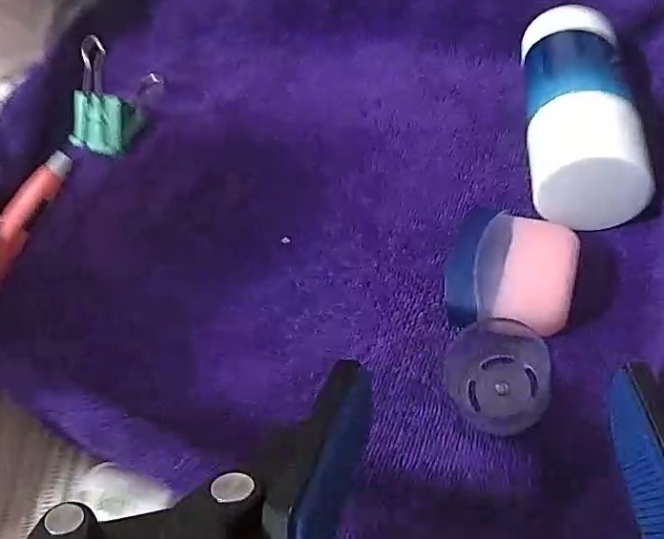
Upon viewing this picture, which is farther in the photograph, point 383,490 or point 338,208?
point 338,208

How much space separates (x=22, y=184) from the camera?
27.5 centimetres

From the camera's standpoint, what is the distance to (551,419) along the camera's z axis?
0.483ft

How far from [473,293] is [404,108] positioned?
9.9 centimetres

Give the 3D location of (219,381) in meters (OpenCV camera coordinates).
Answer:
(-0.038, 0.036, 0.189)

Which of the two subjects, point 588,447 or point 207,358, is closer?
point 588,447

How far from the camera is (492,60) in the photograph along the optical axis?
0.223 metres

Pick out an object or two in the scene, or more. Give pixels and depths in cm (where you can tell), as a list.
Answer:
- blue-and-white bottle (579, 131): 15.2 cm
- purple towel (308, 227): 21.0 cm
- clear round suction cup (499, 374)
- blue lid (468, 268): 15.9 cm

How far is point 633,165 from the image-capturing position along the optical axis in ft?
0.473

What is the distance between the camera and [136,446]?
5.80 inches

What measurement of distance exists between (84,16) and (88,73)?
0.258ft

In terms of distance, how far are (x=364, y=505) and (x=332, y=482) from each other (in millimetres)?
62

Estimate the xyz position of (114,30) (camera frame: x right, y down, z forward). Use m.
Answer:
(-0.135, -0.133, 0.310)

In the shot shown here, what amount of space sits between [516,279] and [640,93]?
0.090 m

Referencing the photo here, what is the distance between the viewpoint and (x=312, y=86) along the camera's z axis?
0.827 feet

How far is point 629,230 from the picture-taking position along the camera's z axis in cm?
16.6

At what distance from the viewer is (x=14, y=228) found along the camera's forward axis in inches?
10.15
